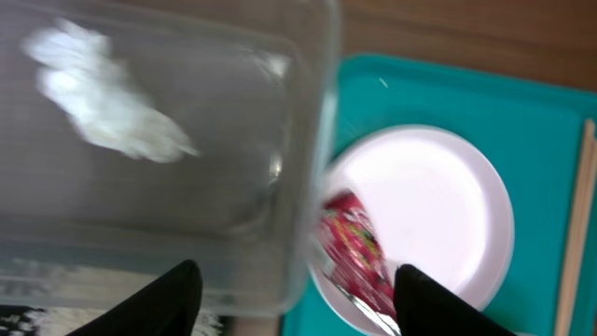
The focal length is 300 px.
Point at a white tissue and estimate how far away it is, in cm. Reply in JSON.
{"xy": [86, 82], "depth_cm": 21.8}
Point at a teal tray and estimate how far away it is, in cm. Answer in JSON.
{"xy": [519, 117], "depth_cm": 29.3}
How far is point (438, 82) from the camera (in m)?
0.275
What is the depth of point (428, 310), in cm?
7.2
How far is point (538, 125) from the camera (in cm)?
29.6
